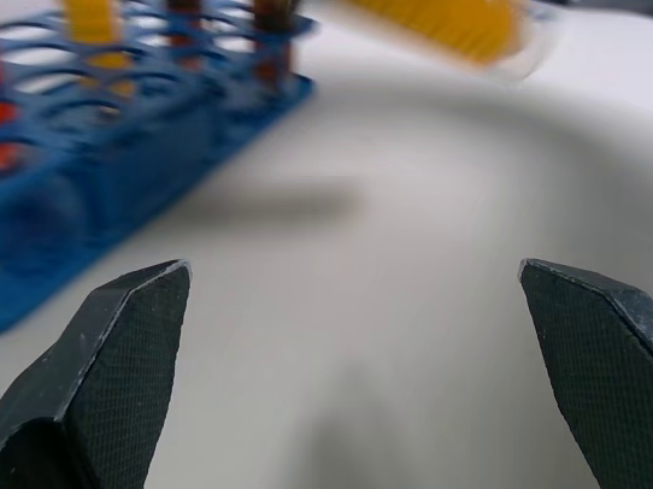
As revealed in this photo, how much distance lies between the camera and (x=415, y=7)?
0.562ft

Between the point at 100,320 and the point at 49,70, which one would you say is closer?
the point at 100,320

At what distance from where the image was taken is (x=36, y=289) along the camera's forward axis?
0.15 m

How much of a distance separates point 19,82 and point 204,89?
2.87 inches

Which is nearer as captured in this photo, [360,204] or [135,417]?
[135,417]

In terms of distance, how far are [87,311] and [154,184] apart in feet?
0.44

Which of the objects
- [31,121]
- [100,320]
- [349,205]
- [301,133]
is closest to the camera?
[100,320]

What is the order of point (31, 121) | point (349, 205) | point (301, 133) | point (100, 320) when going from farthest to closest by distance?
point (301, 133) → point (349, 205) → point (31, 121) → point (100, 320)

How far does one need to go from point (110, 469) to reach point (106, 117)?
14.8cm

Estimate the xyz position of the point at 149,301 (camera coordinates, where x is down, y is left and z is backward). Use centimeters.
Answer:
(1.0, 2.9, -7.9)

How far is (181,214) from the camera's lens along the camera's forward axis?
7.92 inches

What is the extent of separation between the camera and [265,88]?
0.873 ft

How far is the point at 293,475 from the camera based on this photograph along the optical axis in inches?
4.62

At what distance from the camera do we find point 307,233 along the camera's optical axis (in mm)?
195

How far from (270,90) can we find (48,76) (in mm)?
113

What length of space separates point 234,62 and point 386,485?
190 mm

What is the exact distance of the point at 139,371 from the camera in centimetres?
7.3

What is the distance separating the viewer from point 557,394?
8.9 cm

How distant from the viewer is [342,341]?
151 mm

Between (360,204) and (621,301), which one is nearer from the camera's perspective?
(621,301)

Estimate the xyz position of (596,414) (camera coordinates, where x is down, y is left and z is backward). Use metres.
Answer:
(0.027, -0.042, -0.076)

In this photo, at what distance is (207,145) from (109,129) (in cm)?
6.1

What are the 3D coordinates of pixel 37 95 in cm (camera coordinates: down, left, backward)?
(-5.8, 11.2, -18.0)
